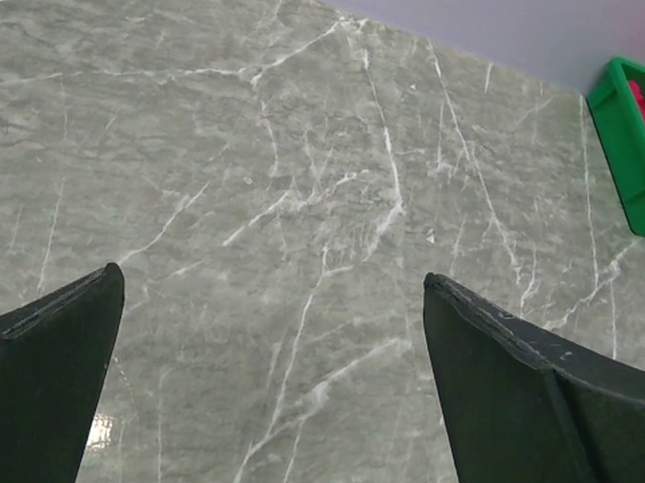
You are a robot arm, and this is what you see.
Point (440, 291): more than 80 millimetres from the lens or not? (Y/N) Y.
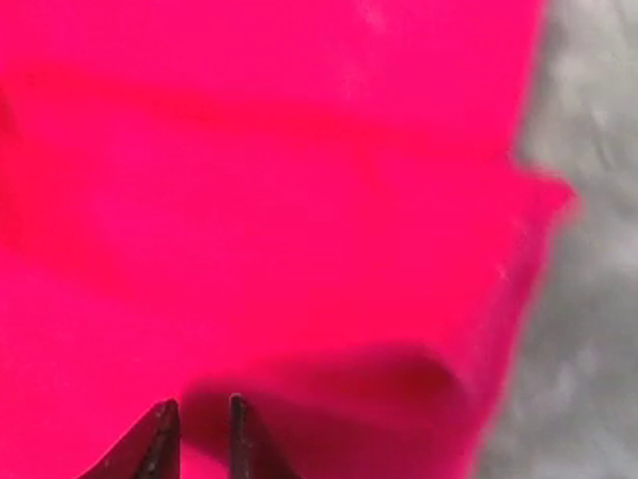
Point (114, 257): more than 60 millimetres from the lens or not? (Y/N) Y.
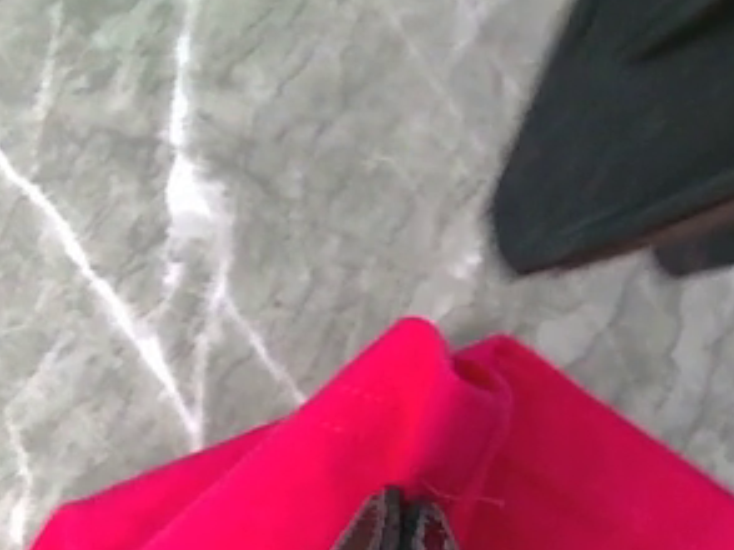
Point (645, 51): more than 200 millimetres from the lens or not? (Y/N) N.
